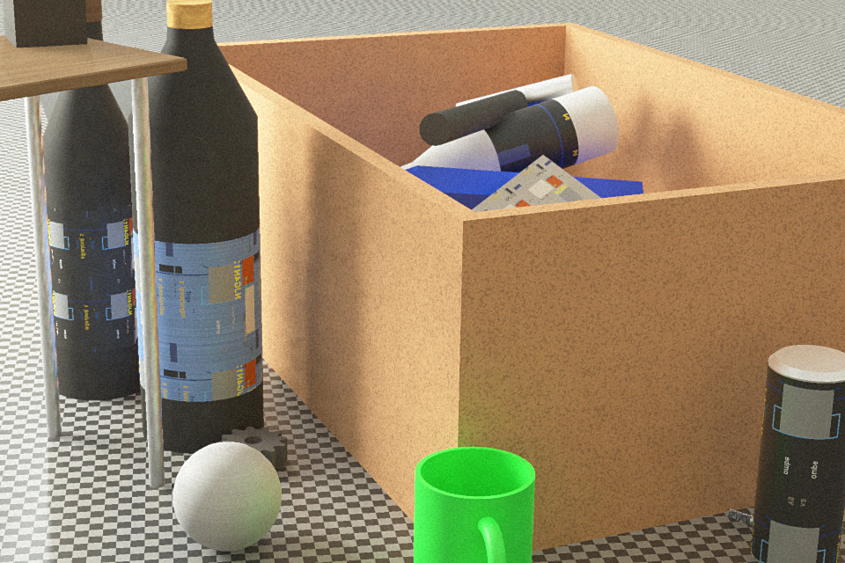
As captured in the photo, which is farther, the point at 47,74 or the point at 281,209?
the point at 281,209

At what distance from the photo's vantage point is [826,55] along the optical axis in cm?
263.6

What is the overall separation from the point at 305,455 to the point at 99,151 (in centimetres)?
26.7

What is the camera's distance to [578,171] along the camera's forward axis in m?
1.541

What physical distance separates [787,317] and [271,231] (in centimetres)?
41.7

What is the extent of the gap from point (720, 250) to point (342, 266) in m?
0.264

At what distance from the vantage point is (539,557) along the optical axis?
95.7 cm

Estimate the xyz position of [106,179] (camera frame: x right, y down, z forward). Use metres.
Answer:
(-0.231, -0.075, 1.129)

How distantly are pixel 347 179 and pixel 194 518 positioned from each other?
253 mm

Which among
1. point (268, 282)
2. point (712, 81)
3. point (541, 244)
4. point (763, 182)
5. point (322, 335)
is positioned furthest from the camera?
point (712, 81)

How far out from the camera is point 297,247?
3.785ft

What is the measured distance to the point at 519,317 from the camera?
2.980ft

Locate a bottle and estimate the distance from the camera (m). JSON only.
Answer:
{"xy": [91, 240], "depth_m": 1.140}

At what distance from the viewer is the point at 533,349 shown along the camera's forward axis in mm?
919

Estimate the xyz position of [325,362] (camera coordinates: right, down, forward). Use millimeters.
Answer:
(-71, 59, 1125)

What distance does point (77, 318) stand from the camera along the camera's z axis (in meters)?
1.159

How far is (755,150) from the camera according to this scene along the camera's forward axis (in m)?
1.264

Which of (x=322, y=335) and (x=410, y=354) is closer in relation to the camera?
(x=410, y=354)
